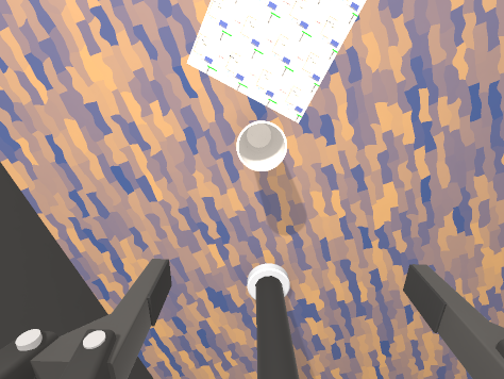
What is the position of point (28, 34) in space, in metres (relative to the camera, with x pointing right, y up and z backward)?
(-0.350, 0.242, -0.424)

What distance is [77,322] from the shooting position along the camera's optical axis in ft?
1.932

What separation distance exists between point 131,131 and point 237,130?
0.613 feet

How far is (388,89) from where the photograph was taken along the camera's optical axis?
457 millimetres

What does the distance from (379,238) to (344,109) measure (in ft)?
0.891

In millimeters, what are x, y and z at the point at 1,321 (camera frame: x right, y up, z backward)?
(-423, -221, -453)

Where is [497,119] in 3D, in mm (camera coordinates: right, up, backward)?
(428, 122, -475)

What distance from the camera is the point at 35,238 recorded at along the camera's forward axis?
563mm

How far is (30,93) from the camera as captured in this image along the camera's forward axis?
0.452 metres

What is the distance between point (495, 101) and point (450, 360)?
24.13 inches

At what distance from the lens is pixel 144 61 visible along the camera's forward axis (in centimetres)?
43.8

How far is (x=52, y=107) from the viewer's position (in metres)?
0.460

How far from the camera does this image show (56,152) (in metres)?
0.486

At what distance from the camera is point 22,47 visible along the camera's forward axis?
429 millimetres

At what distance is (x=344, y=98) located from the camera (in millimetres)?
461
